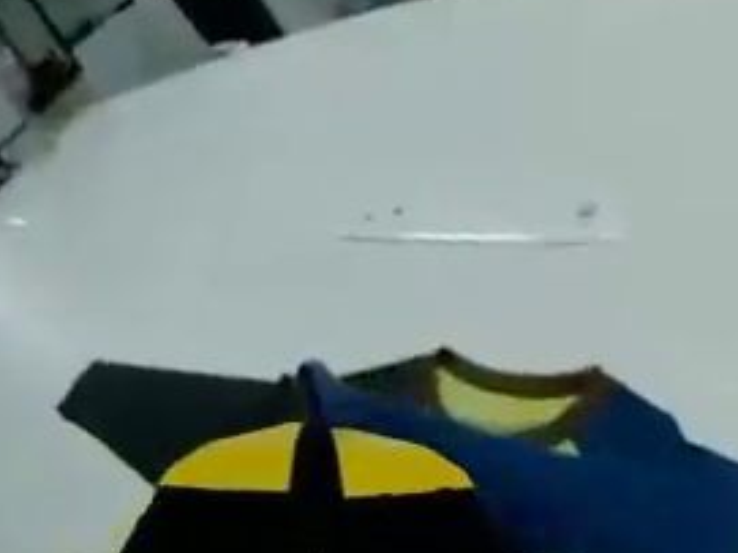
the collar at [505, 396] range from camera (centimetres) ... 38.6
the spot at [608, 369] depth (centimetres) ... 36.2
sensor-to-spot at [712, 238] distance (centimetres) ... 38.2
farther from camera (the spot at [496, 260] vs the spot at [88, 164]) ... spot at [88, 164]
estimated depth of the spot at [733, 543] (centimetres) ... 24.2
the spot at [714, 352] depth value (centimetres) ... 32.7
